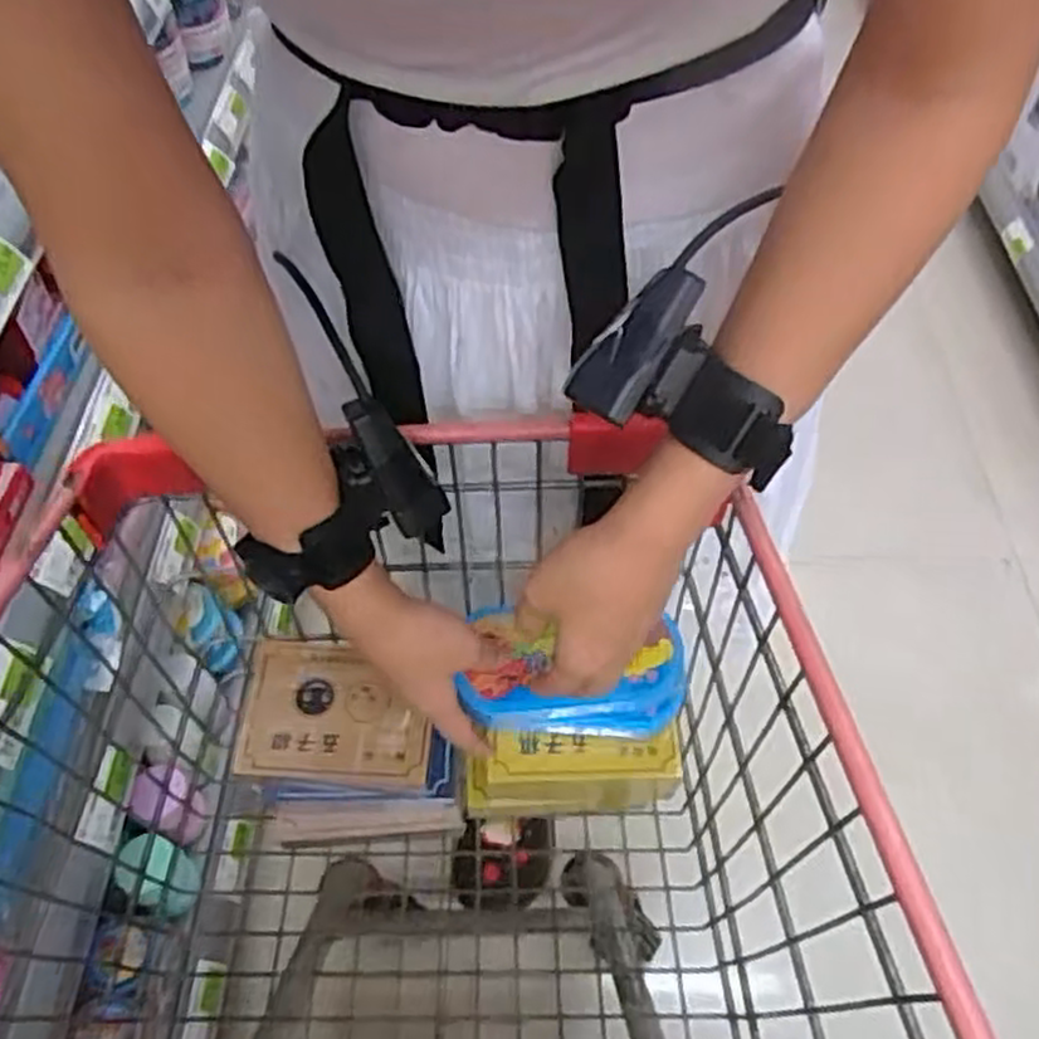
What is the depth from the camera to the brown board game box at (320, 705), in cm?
61.1
